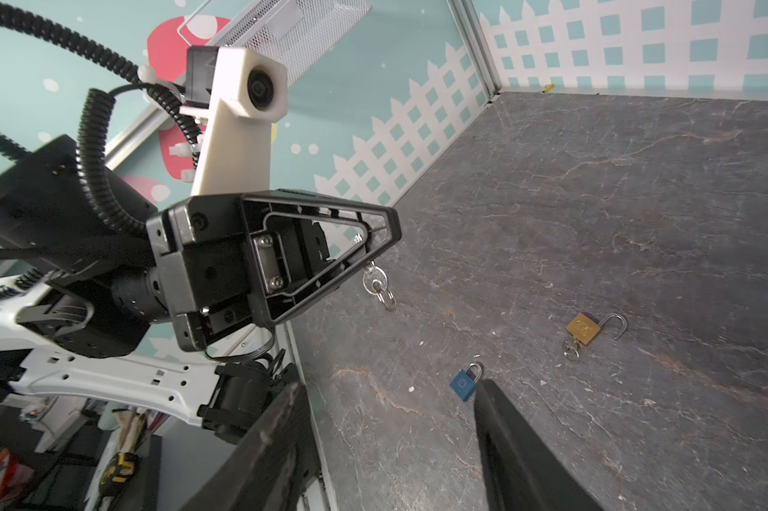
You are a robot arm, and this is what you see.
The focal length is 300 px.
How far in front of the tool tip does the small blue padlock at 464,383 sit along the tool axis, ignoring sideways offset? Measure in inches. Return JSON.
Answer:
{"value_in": 7.4}
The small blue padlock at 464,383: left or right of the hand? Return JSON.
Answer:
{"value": "right"}
